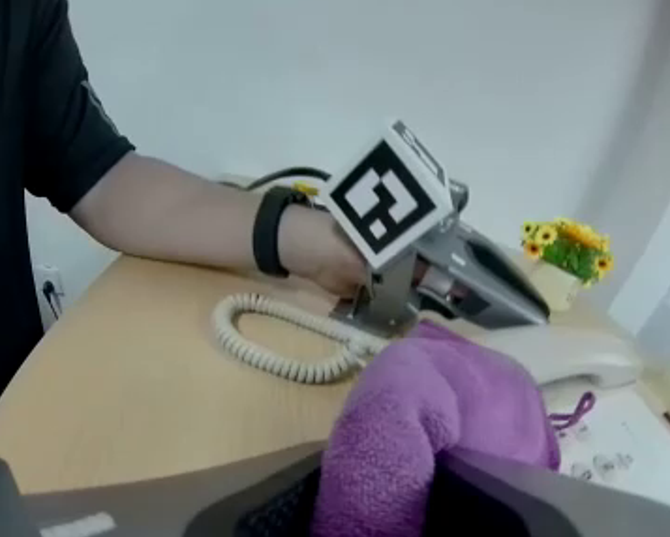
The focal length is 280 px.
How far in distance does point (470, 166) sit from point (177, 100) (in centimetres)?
80.4

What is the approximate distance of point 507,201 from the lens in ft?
2.681

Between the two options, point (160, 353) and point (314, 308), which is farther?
point (314, 308)

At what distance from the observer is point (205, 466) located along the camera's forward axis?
0.384 feet

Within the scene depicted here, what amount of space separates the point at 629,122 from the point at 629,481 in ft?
4.362

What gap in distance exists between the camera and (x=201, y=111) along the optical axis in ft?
2.176

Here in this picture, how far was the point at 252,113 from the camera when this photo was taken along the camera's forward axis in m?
0.677

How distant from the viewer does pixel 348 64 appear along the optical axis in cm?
64.2

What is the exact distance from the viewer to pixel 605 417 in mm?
119

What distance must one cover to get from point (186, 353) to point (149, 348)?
2.7 centimetres

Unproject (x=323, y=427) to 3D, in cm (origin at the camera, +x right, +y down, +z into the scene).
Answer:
(-0.9, 9.3, 15.3)

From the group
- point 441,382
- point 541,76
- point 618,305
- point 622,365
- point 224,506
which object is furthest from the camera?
point 618,305

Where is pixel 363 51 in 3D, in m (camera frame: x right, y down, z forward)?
(0.048, -0.540, 0.628)

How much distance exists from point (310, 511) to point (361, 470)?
0.94 inches

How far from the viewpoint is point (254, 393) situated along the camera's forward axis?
0.165 m

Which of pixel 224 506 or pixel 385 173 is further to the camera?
pixel 385 173

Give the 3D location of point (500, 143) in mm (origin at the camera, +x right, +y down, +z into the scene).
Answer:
(476, -393, 736)

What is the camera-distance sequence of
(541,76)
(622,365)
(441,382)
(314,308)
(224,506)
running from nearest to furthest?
1. (224,506)
2. (441,382)
3. (622,365)
4. (314,308)
5. (541,76)

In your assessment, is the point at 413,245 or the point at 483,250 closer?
the point at 413,245

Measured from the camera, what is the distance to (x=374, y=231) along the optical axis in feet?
0.588

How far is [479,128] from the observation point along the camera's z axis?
716mm

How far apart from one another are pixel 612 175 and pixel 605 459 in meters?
1.258

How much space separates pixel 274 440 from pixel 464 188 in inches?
8.51
